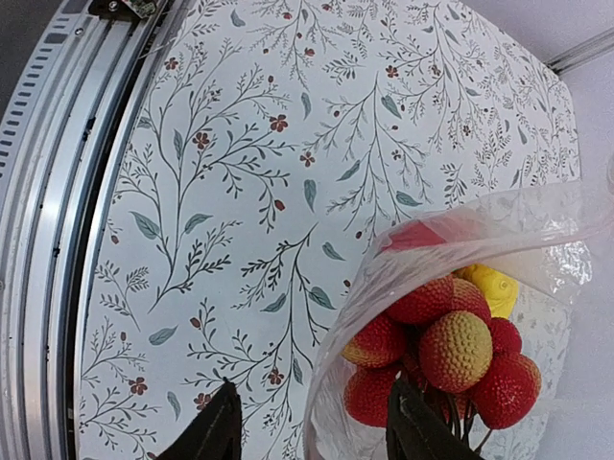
1. How far away does the spot at (92, 263) sit from the point where this was shot?
[A] 105.0 cm
[B] 51.3 cm
[C] 25.0 cm
C
2. Estimate the distance that separates the spot at (205, 150) and the spot at (352, 270).
[A] 10.4 cm
[B] 18.2 cm
B
3. Less than 22 cm between the lens and the spot at (555, 348)?
[A] No
[B] Yes
A
4. Tell me if the spot at (441, 61) is nearer to the camera than 90 cm.
[A] Yes
[B] No
A
5. Where along the depth axis is the spot at (437, 110), counting from the camera?
[A] 61.7 cm
[B] 37.3 cm
B
6. Please tell me whether the spot at (498, 30) or the spot at (205, 150) is farther from the camera.
[A] the spot at (498, 30)
[B] the spot at (205, 150)
A
7. What's the depth to the spot at (352, 270)?
[A] 60.0 cm
[B] 31.9 cm
[C] 211.3 cm
[D] 112.6 cm
B
8. What's the as-the-crow-flies distance from the spot at (92, 263) to the spot at (555, 348)?
[A] 319.5 cm
[B] 66.2 cm
[C] 145.4 cm
B
